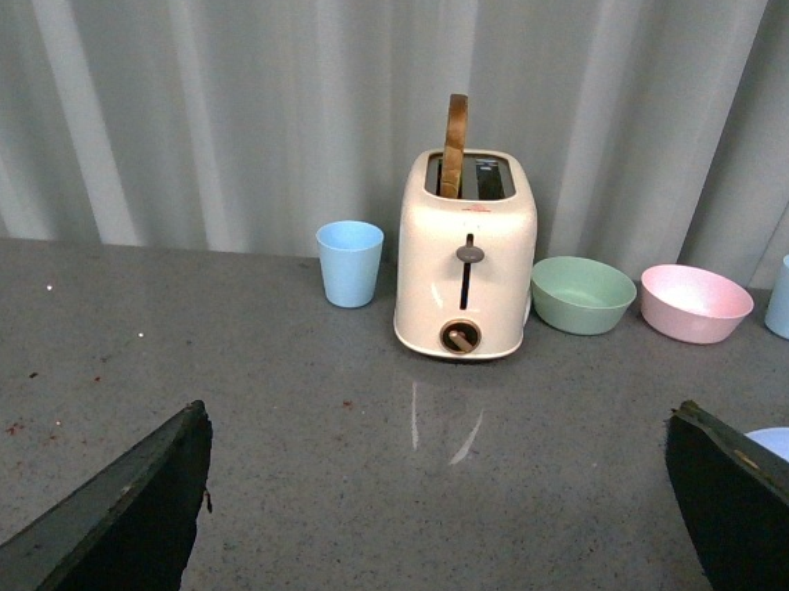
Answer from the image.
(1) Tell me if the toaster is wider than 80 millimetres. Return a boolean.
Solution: True
